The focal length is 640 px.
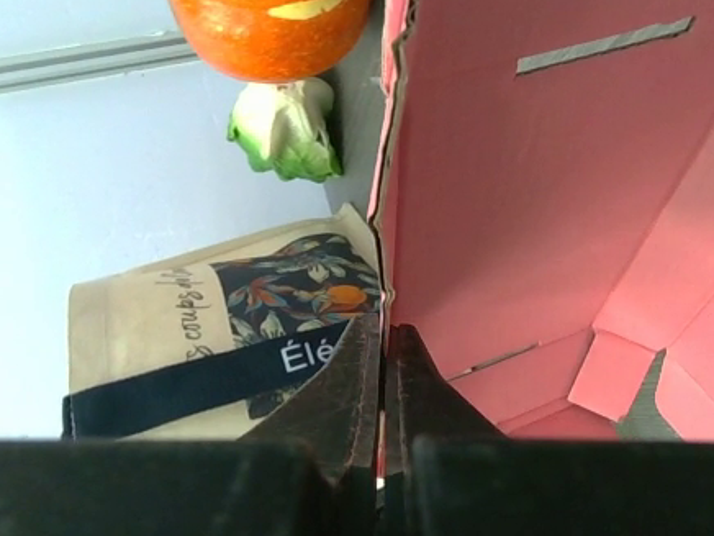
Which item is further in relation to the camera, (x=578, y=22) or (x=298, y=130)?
(x=298, y=130)

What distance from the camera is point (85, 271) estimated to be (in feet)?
2.54

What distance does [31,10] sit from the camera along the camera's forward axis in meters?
0.70

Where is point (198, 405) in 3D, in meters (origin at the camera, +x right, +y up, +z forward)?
(-0.095, -0.083, 0.394)

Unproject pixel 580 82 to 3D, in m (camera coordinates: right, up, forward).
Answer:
(0.047, 0.039, 0.132)

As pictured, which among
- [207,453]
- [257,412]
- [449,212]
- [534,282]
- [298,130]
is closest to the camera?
[207,453]

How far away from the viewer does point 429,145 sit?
0.13 meters

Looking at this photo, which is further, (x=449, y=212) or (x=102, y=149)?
(x=102, y=149)

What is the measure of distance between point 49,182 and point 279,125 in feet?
1.21

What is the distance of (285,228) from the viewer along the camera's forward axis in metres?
0.63

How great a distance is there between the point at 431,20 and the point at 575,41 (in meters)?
0.04

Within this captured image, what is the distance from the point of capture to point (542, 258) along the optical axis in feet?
0.58

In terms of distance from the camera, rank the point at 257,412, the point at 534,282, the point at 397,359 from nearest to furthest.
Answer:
the point at 397,359
the point at 534,282
the point at 257,412

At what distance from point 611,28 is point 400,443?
0.10m

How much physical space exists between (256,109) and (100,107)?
0.34m

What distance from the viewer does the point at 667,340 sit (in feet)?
0.70

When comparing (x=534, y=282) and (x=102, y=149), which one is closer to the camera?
(x=534, y=282)

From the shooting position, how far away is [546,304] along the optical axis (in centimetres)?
19.7

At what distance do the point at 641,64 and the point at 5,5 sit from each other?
73.1 centimetres

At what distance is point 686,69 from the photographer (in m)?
0.14

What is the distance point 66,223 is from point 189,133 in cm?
18.3

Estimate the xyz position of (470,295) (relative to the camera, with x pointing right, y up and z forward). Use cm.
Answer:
(3.1, -0.8, 17.2)

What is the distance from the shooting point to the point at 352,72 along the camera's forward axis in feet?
1.73
